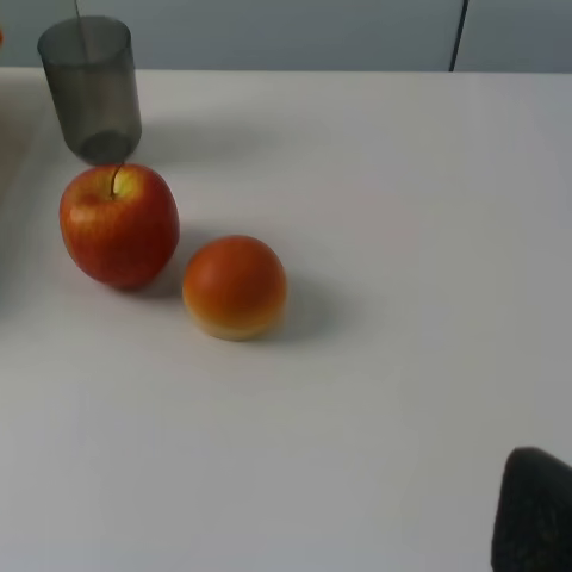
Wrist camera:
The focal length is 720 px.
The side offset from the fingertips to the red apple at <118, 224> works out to 3.9 centimeters left.
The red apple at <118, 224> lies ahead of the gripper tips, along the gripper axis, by 33.5 centimeters.
